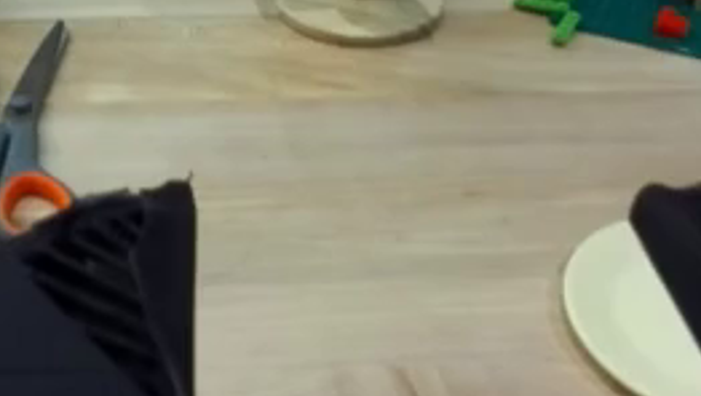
Question: I'm trying to figure out if the cream plate located at column 646, row 322 or the spot at pixel column 367, row 54 is closer to the camera. Which? Use a full sentence.
Answer: The nearer to the camera, of the cream plate located at column 646, row 322 and the spot at pixel column 367, row 54, is the cream plate located at column 646, row 322.

Question: I'm trying to figure out if the spot at pixel column 30, row 119 or the spot at pixel column 458, row 319 is closer to the camera. Which? Use a full sentence.
Answer: The nearer to the camera, of the spot at pixel column 30, row 119 and the spot at pixel column 458, row 319, is the spot at pixel column 458, row 319.

Question: I'm trying to figure out if the spot at pixel column 466, row 367 or the spot at pixel column 632, row 164 is closer to the camera. Which? Use a full sentence.
Answer: The nearer to the camera, of the spot at pixel column 466, row 367 and the spot at pixel column 632, row 164, is the spot at pixel column 466, row 367.

Question: Estimate the camera's range to the spot at pixel column 606, row 94. Use a full sentence.
Answer: The spot at pixel column 606, row 94 appears at a camera distance of 54.5 centimetres.

Question: Is the gap between the camera and the spot at pixel column 517, row 30 smaller than 27 centimetres?
Answer: no

